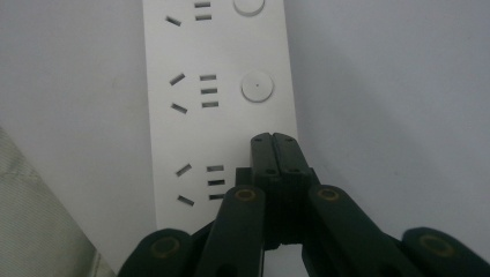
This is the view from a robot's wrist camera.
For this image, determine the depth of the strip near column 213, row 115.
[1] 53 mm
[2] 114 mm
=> 2
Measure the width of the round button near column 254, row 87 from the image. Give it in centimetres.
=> 1.4 cm
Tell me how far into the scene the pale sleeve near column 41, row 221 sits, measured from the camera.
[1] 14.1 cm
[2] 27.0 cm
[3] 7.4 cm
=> 1
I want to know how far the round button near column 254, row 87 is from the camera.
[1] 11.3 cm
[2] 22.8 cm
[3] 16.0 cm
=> 1
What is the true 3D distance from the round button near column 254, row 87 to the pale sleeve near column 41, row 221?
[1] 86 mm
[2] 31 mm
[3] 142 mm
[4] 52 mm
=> 3
